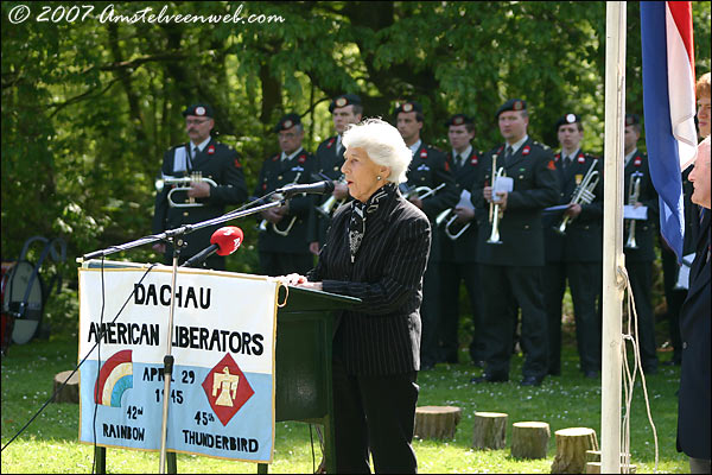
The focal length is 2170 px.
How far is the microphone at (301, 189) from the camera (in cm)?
874.6
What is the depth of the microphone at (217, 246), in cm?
818.5
